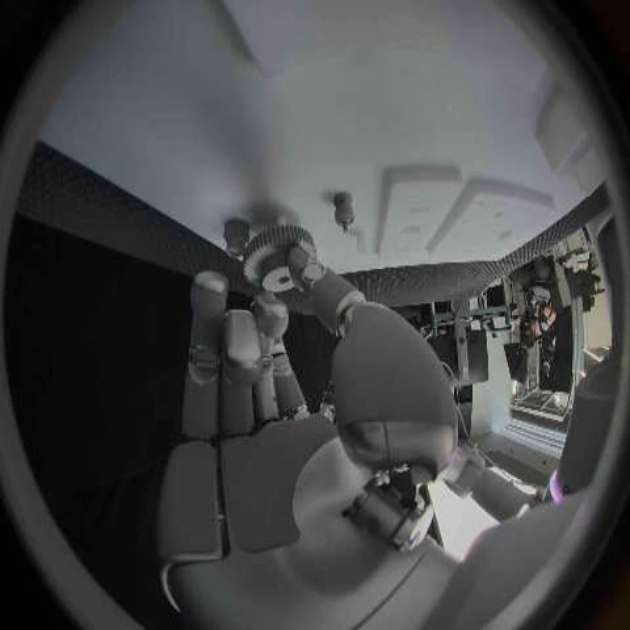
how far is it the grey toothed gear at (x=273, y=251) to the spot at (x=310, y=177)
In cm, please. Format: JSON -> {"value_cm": 4.8}
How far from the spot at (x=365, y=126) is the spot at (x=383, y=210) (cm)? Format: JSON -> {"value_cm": 6.4}
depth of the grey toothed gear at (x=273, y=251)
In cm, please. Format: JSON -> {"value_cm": 12.1}
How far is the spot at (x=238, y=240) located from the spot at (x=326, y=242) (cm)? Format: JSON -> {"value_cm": 8.7}
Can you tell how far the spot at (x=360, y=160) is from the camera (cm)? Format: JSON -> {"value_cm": 8.4}
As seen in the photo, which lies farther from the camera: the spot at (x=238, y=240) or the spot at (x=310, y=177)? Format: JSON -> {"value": "spot at (x=238, y=240)"}
